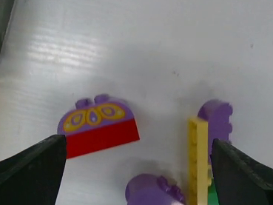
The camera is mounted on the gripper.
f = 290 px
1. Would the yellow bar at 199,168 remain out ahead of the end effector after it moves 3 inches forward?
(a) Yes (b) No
b
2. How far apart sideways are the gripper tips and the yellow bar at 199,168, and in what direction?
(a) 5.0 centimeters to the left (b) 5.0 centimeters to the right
b
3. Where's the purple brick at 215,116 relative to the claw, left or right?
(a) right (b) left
a
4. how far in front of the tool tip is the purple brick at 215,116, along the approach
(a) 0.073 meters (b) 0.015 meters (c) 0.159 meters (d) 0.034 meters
a
